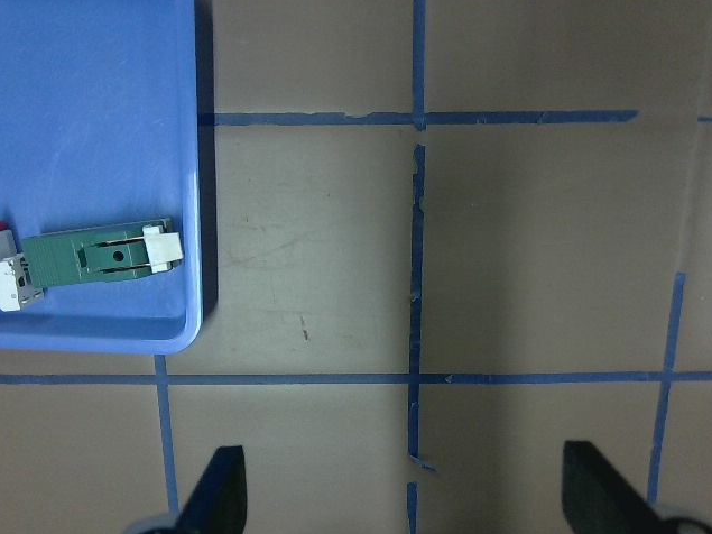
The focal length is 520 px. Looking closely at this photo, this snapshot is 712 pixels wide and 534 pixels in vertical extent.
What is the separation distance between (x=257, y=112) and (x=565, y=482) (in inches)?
14.84

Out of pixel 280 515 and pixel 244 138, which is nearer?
pixel 244 138

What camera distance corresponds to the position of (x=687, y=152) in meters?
0.441

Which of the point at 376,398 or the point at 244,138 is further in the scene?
the point at 376,398

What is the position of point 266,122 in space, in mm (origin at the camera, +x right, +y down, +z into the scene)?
(-76, -122, 439)

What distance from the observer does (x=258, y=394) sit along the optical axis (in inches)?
19.48

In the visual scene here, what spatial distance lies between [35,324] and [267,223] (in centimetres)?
22.8

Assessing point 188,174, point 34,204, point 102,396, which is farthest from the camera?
point 102,396

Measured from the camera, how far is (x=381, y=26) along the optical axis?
1.381 ft

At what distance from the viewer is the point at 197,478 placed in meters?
0.516

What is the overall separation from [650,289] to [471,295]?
0.536 ft

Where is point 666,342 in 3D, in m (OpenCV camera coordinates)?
(0.290, 0.071, 0.480)

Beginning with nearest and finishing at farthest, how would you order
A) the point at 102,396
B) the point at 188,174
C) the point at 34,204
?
the point at 188,174
the point at 34,204
the point at 102,396

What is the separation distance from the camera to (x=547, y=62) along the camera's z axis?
0.426m

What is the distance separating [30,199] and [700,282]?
60.0 cm

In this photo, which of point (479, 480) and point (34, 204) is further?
point (479, 480)

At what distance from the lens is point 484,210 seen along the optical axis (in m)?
0.454

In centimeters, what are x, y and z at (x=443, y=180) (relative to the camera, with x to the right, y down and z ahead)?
(7.6, -7.5, 44.8)

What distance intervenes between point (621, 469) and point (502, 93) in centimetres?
38.1

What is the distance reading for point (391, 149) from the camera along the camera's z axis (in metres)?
0.443

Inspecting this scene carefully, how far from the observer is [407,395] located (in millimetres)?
494

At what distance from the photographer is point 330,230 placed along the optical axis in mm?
459

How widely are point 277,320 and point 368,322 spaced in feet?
0.274
